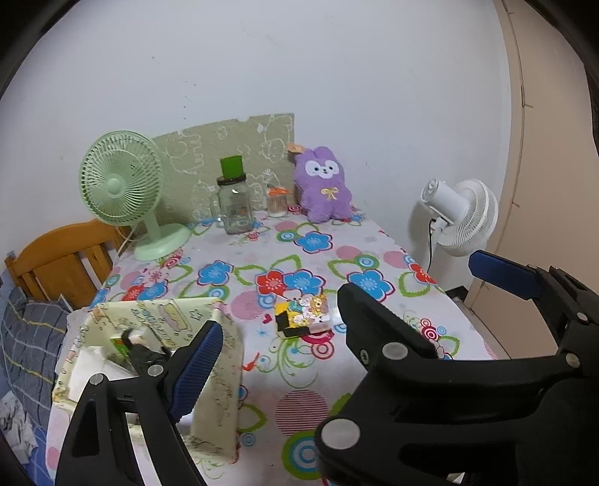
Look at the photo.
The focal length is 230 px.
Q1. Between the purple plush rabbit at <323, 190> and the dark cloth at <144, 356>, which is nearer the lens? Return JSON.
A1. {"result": "dark cloth"}

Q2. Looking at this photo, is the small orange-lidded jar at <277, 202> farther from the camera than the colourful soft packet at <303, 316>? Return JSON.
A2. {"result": true}

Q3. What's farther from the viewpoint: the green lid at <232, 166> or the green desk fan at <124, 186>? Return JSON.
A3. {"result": "green lid"}

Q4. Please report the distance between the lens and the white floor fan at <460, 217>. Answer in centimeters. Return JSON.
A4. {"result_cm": 61.2}

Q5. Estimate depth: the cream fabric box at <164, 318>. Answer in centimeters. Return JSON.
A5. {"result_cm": 22.7}

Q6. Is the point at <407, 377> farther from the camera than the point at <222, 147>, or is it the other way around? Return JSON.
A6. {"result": "point at <222, 147>"}

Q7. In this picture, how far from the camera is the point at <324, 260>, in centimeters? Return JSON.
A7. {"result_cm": 43.6}

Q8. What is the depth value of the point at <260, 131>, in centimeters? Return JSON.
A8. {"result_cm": 54.9}

